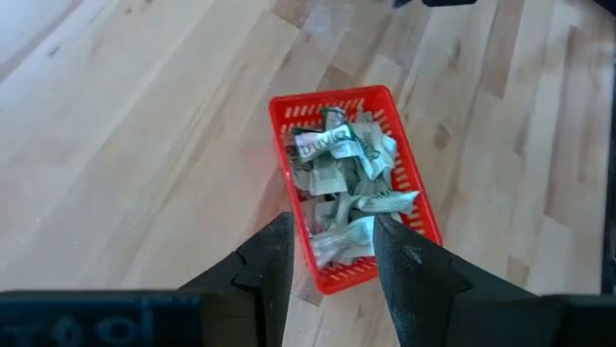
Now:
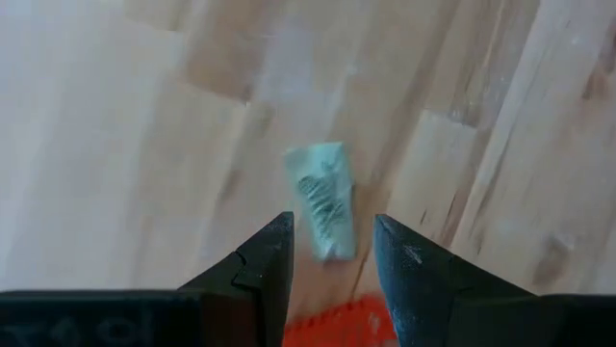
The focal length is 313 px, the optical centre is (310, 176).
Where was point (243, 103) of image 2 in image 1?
[298, 28]
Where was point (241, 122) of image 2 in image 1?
[295, 36]
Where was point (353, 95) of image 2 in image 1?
[347, 39]
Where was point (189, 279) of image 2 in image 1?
[259, 98]
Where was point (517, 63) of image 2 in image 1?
[419, 46]
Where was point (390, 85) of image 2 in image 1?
[364, 39]
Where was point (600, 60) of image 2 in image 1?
[453, 55]
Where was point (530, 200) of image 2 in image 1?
[429, 104]
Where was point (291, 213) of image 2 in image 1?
on the gripper
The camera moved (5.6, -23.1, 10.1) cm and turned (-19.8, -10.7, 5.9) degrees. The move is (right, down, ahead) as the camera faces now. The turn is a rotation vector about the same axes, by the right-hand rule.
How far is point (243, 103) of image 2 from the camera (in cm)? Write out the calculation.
Match in image 1: (298, 28)
Lens distortion: small
With the camera's turn undone = (298, 28) rotated by (19.8, 10.7, -5.9) degrees = (336, -140)
Parallax in y = -140 - 103 = -243 px
Pixels from centre = -140 - 176 = -316 px
Depth = (focal length * move down - pixels from centre * move ahead) / parallax = (313 * (-23.1) - (-316) * 10.1) / (-243) = (-7230.3 - (-3191.6)) / (-243) = -4038.7 / (-243) = 16.6 cm
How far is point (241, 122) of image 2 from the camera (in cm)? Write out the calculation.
Match in image 1: (295, 36)
Lens distortion: small
With the camera's turn undone = (295, 36) rotated by (19.8, 10.7, -5.9) degrees = (333, -127)
Parallax in y = -127 - 122 = -249 px
Pixels from centre = -127 - 176 = -303 px
Depth = (focal length * move down - pixels from centre * move ahead) / parallax = (313 * (-23.1) - (-303) * 10.1) / (-249) = (-7230.3 - (-3060.3)) / (-249) = -4170 / (-249) = 16.7 cm
